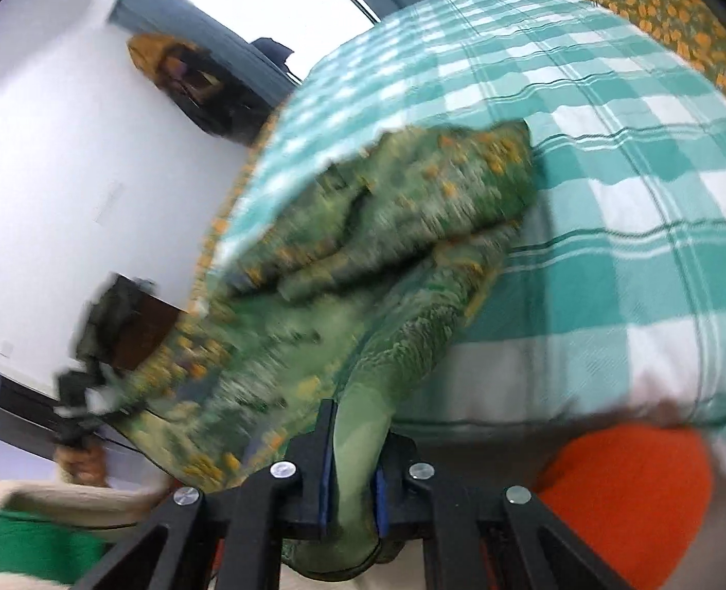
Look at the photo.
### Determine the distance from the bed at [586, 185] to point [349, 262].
11.8 inches

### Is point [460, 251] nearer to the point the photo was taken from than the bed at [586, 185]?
Yep

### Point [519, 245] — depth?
11.6 inches

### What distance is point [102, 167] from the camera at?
58.1 inches

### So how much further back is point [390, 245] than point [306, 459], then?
4.6 inches

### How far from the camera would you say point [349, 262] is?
8.3 inches

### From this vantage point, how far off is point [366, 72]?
33.8 inches

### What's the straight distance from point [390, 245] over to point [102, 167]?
94.2 inches

